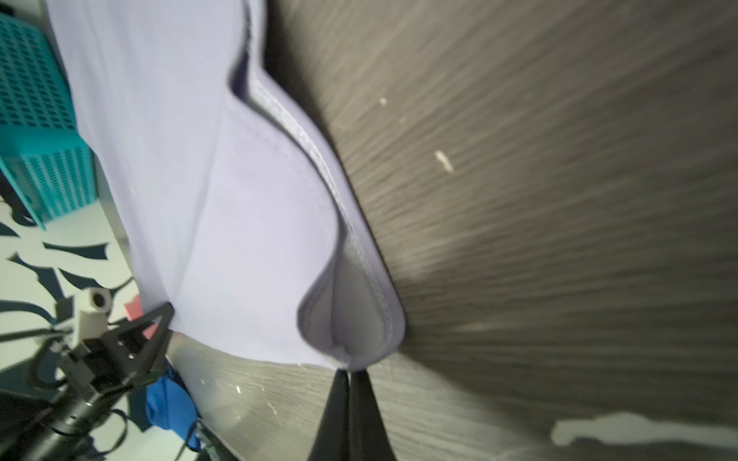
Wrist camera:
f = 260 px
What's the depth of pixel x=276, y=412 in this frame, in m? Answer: 0.208 metres.
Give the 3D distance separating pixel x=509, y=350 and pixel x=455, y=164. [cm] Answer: 4.8 centimetres.
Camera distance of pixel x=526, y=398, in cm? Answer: 7.0 centimetres.
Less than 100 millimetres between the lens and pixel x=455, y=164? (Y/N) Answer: Y.
